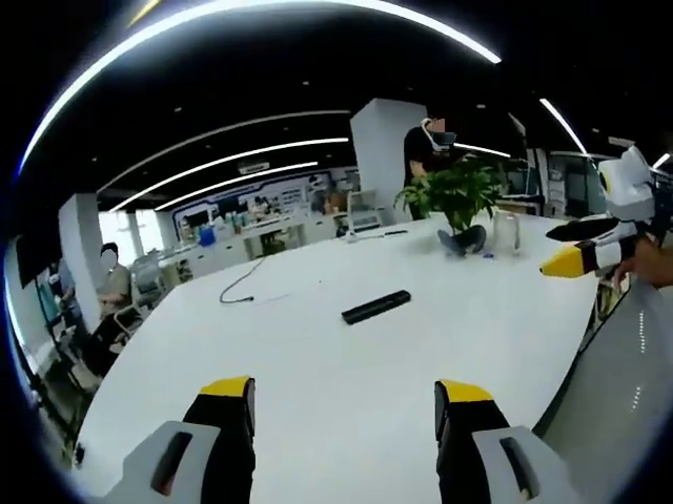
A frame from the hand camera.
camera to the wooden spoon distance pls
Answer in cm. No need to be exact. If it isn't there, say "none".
none

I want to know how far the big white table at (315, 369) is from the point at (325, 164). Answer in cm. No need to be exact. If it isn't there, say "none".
About 473 cm

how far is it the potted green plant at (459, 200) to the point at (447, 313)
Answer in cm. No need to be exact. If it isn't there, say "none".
About 45 cm

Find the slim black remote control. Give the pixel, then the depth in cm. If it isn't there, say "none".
(376, 307), 44 cm

